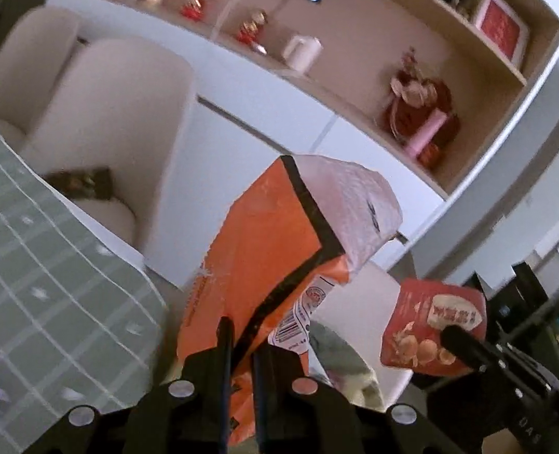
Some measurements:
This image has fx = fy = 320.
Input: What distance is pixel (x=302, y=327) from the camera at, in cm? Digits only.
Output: 10.6
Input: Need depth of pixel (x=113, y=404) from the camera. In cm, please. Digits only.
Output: 22.1
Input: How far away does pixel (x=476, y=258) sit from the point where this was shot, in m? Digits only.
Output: 2.343
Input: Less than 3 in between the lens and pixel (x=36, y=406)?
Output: No
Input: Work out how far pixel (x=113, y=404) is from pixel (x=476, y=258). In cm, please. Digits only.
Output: 281.1
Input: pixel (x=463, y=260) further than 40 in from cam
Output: Yes
